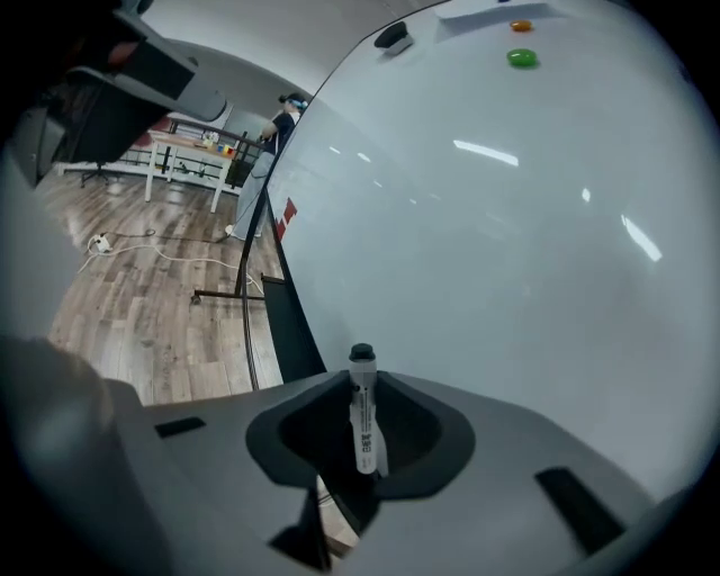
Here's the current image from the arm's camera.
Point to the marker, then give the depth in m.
[361, 423], 0.097 metres

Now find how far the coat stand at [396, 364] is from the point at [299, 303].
no coat stand in view

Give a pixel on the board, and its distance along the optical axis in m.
[507, 224], 0.078 metres

